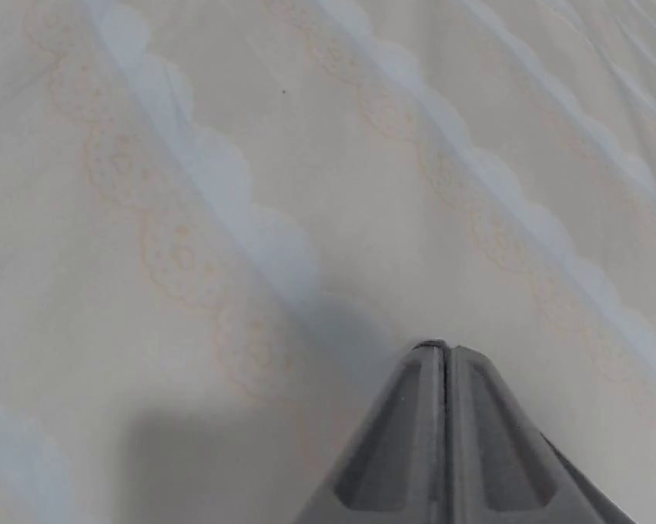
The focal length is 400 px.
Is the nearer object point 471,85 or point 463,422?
point 463,422

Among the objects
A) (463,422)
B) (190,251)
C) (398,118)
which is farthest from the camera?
(398,118)

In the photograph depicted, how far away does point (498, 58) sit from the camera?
5.96 inches

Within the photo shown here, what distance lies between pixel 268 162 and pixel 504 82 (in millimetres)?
110

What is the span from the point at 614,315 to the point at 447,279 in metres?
0.072

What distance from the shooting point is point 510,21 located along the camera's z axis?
164mm

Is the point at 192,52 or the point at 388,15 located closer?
the point at 192,52

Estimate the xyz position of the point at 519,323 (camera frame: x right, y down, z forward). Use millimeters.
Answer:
(58, 22, 117)

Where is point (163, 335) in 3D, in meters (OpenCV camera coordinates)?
(-0.038, 0.018, 0.095)

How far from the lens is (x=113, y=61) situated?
0.107 metres

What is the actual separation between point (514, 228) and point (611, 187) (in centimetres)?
6.7

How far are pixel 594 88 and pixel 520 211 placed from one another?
11.0cm

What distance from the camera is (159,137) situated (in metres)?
0.106

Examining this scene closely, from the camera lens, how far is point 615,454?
11.1cm

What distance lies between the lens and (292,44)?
0.410ft

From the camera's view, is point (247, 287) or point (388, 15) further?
point (388, 15)

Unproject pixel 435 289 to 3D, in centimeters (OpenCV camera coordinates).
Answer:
(3.0, 0.9, 11.4)

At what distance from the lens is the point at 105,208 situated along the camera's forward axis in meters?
0.098

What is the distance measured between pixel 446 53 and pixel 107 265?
0.140 meters

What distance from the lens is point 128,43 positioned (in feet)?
0.361

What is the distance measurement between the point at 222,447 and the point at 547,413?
0.294 feet

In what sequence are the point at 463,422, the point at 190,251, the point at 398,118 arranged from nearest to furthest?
the point at 463,422
the point at 190,251
the point at 398,118

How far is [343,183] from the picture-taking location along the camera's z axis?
0.116m
